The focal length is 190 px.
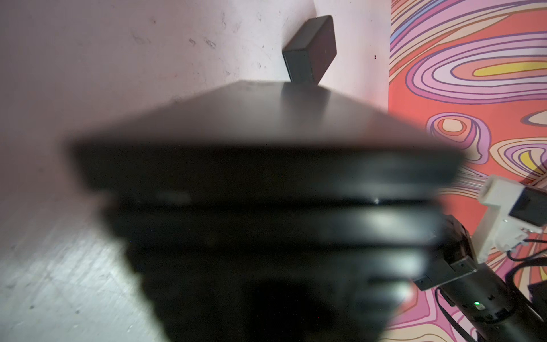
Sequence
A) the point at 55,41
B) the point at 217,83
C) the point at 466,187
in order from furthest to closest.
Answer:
the point at 466,187 > the point at 217,83 > the point at 55,41

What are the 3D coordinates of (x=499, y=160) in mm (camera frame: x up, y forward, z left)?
(24, 633, -741)

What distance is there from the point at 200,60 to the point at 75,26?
51 millimetres

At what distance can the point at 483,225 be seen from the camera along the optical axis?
214 mm

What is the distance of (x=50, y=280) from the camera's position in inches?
3.27

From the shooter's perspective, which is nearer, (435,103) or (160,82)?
(160,82)

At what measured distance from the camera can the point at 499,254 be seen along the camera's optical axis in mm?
632

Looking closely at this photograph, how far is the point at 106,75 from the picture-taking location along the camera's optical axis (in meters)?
0.082

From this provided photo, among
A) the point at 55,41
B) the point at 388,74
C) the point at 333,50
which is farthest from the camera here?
the point at 388,74

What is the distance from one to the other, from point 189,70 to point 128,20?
30 mm

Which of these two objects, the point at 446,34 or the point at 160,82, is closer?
the point at 160,82

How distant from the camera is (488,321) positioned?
21.3 cm

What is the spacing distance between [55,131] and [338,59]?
274 millimetres

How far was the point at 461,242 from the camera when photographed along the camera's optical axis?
0.218 meters

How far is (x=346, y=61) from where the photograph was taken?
275 mm

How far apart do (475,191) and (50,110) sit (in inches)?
42.41

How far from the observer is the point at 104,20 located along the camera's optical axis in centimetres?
7.8

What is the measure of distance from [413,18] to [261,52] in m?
0.478

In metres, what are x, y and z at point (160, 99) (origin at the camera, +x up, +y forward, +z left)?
(0.033, 0.100, 0.060)

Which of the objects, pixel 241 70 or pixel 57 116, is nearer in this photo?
pixel 57 116

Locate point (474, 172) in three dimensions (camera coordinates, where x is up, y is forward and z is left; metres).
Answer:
(-0.018, 0.727, -0.756)

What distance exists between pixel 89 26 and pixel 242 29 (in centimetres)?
8.2

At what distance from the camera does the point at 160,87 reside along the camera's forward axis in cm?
9.9
